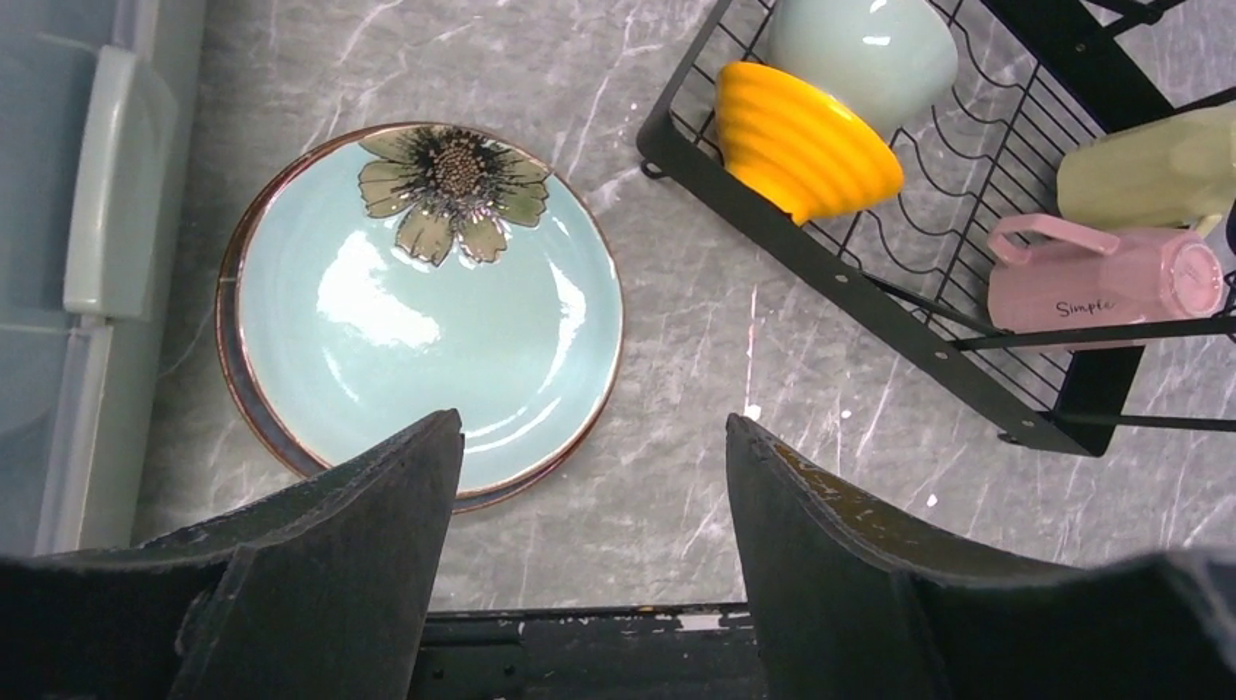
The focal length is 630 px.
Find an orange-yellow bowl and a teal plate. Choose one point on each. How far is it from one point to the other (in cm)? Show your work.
Orange-yellow bowl: at (805, 152), depth ≈ 33.1 cm
Teal plate: at (419, 298), depth ≈ 34.5 cm
Gap across the image ≈ 22.1 cm
Depth gap = 34.5 − 33.1 = 1.4 cm
Total distance = √(gap across the image² + depth gap²) = √(22.1² + 1.4²) = 22.1 cm
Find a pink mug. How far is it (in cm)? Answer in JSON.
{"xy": [1134, 276], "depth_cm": 39.0}
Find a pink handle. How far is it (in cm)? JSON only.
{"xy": [1044, 225], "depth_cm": 42.2}
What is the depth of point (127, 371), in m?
0.248
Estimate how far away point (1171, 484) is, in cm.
58.4
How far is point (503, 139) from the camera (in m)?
0.347
